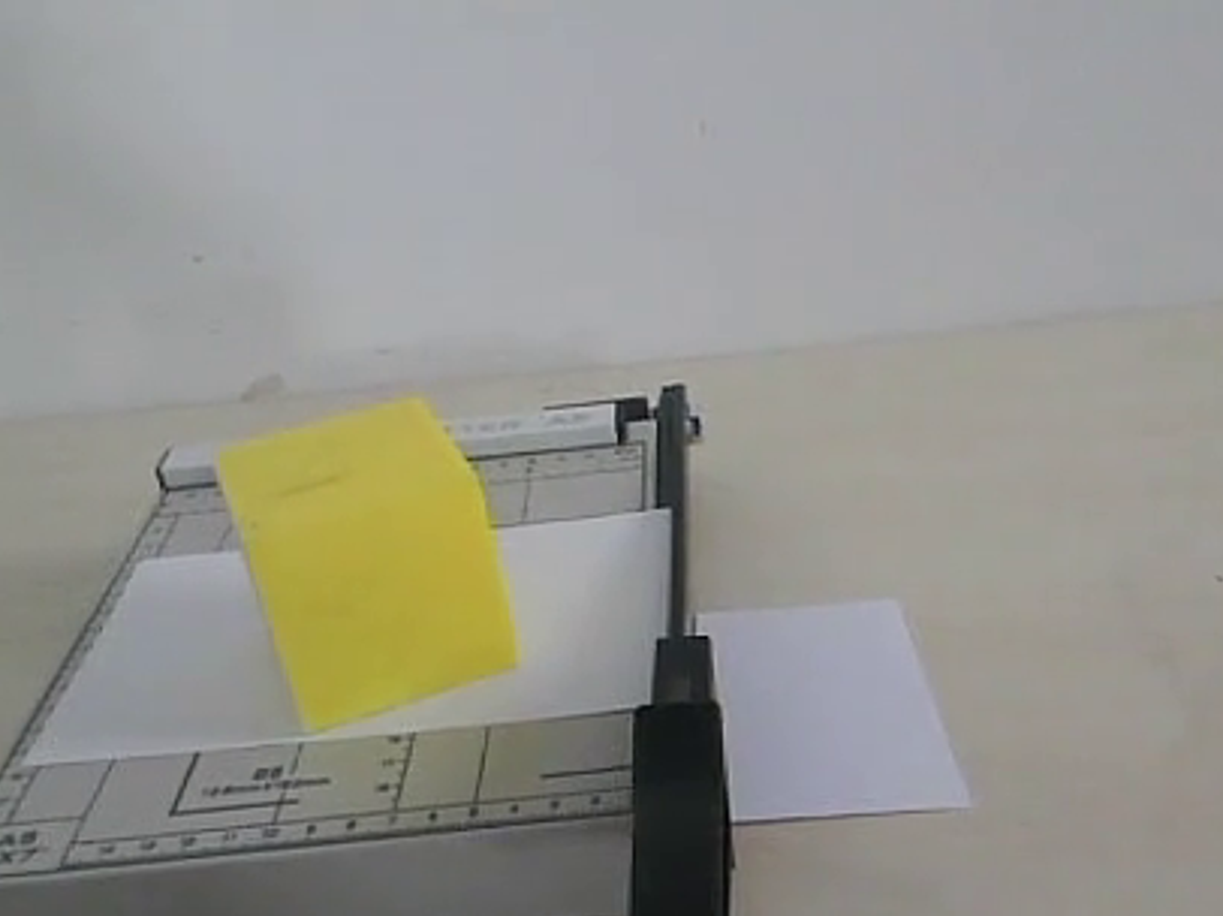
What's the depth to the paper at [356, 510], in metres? 0.376 metres
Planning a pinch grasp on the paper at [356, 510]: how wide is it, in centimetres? 6.1 centimetres
